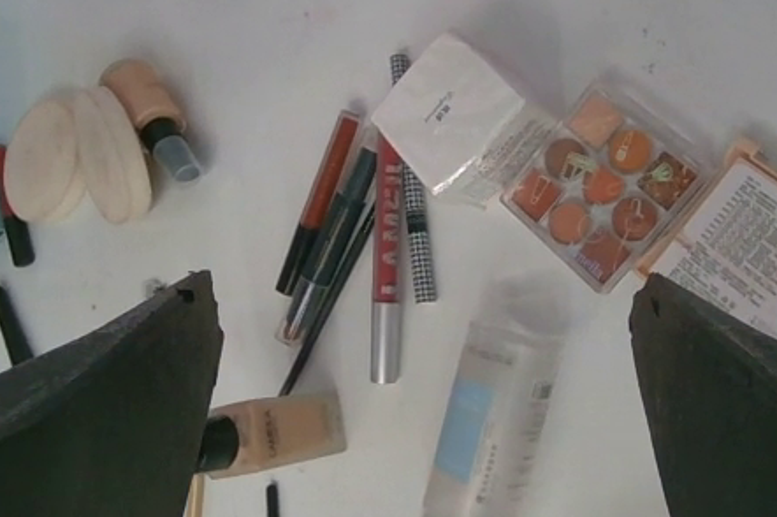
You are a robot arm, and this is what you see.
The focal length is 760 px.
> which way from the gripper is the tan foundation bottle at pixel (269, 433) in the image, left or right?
Left
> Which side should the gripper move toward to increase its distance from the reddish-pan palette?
Left
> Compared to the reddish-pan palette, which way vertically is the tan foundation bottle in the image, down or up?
Down
